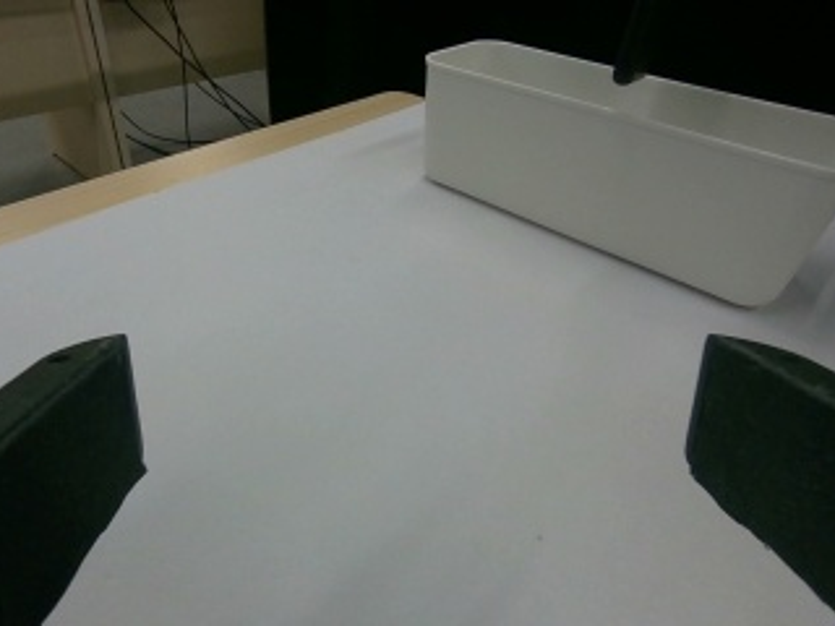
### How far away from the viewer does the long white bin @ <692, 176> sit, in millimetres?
323 mm

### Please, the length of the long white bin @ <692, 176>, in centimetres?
25.8 cm

